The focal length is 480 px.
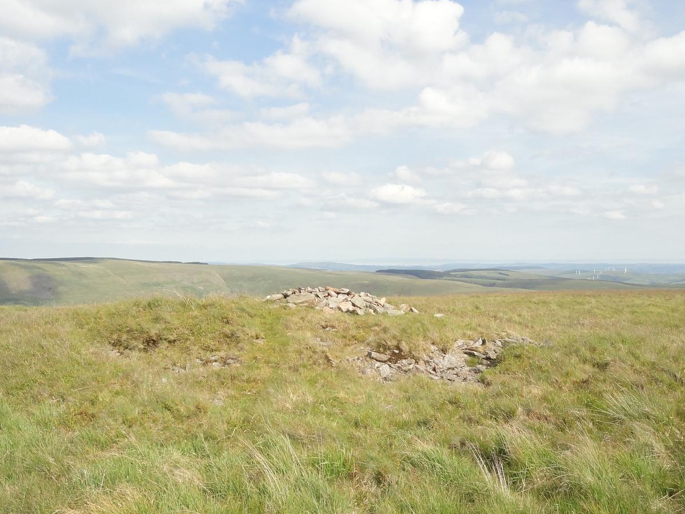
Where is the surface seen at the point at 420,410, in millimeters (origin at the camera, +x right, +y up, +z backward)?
(1524, -3092, -9385)

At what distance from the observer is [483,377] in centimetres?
1169

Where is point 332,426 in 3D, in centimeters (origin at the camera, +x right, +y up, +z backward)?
(-18, -307, -842)

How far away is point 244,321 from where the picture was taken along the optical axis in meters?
15.8

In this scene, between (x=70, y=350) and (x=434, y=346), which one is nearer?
(x=70, y=350)

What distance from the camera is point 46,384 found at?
10487mm

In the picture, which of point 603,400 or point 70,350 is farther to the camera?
point 70,350

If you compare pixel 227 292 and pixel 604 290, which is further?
pixel 604 290

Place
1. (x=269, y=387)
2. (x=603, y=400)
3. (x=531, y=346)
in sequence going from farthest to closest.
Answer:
(x=531, y=346), (x=269, y=387), (x=603, y=400)

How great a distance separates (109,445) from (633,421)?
8.68 m

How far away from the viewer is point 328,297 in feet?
70.2

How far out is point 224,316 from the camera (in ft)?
52.2

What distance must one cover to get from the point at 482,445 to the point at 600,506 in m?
2.30

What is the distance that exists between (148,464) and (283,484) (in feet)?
7.02

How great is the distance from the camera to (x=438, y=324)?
17.3 meters

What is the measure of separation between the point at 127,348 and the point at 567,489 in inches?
467

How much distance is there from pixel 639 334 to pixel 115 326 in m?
16.9

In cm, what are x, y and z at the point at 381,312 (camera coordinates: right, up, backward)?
(169, -257, -2108)

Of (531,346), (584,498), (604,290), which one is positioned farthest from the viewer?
(604,290)

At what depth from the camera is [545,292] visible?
45.1 metres

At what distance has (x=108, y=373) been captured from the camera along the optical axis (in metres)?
11.0

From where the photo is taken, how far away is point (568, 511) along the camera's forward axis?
17.5 feet

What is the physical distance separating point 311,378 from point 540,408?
532 centimetres
